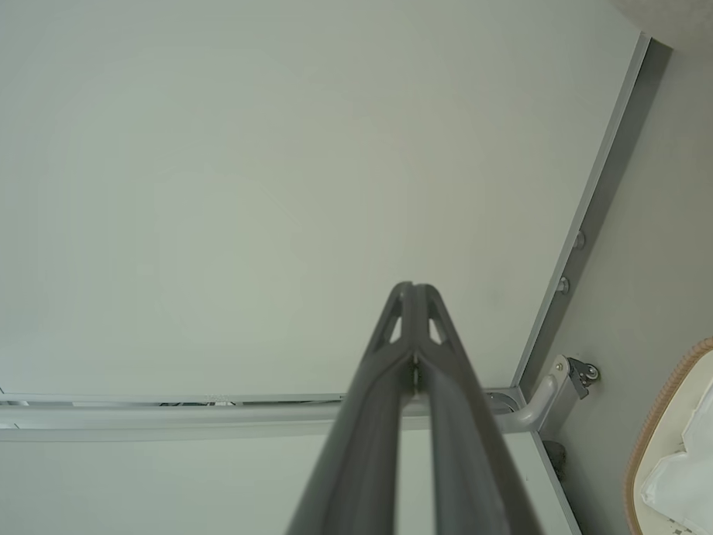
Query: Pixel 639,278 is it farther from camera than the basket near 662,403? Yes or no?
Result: Yes
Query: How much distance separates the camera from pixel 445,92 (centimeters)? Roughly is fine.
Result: Approximately 54cm
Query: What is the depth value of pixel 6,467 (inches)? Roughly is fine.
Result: Approximately 28in
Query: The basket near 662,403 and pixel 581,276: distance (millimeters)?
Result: Approximately 414mm
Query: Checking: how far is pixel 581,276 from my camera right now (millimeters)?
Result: Approximately 735mm
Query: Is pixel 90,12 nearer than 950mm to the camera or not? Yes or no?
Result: Yes
